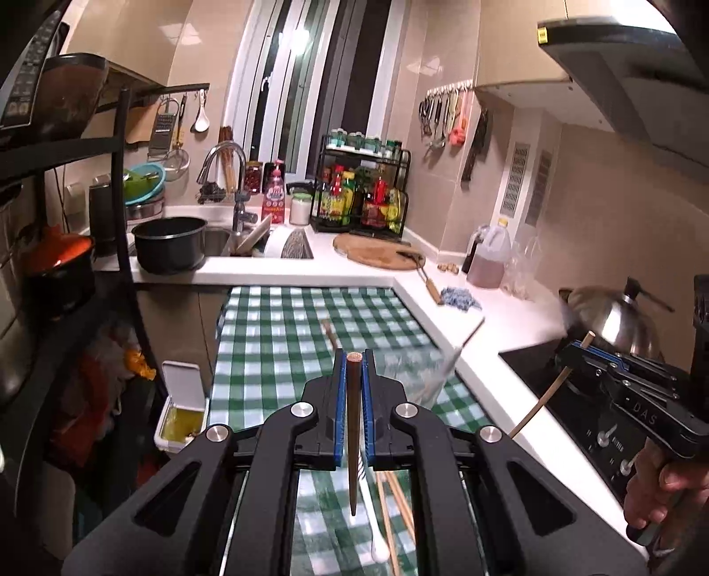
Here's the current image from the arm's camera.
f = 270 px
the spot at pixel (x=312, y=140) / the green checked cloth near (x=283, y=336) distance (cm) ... 101
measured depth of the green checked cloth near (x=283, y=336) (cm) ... 57
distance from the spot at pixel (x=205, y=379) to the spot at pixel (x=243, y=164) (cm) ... 82
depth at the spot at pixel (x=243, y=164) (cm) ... 92
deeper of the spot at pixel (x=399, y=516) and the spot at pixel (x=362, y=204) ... spot at pixel (x=362, y=204)
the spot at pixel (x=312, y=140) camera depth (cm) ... 116
